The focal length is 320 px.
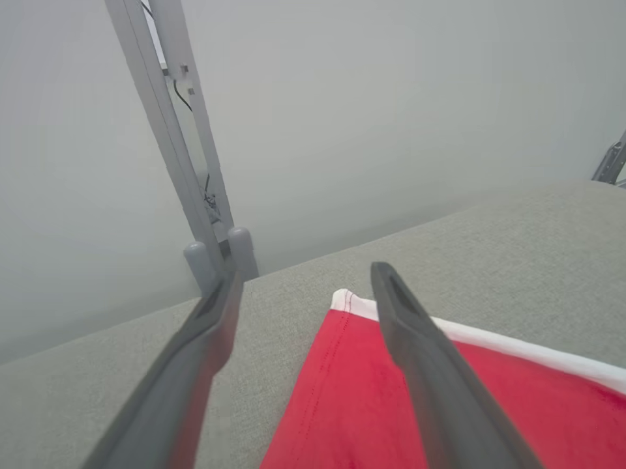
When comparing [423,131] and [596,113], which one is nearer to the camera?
[423,131]

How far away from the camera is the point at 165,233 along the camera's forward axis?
1.709 feet

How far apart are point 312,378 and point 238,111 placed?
1.200 feet

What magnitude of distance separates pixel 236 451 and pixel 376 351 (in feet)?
0.38

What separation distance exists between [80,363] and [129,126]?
28.6 cm

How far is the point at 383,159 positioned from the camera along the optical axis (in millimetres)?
591

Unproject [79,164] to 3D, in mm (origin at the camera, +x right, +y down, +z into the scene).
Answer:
(-303, -91, 409)

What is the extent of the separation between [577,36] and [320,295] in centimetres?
69.3

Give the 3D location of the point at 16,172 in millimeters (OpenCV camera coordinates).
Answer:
(-370, -77, 386)

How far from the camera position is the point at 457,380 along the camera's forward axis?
63 mm

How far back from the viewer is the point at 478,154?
26.36 inches

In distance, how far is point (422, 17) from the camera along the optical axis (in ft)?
1.49

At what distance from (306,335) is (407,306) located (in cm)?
20.1

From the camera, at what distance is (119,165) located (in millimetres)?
429

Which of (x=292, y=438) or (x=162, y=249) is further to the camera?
(x=162, y=249)

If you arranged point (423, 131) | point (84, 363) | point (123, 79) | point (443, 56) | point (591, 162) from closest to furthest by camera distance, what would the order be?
point (84, 363), point (123, 79), point (443, 56), point (423, 131), point (591, 162)

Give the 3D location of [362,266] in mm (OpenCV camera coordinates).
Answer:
(51, 34, 341)

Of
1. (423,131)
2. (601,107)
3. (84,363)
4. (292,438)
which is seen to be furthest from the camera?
(601,107)

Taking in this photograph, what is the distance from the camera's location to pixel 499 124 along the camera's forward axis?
2.094 feet

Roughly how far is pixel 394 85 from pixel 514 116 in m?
0.31

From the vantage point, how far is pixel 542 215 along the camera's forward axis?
0.41 metres

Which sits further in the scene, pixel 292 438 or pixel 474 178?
pixel 474 178

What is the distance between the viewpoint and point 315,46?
0.43 m
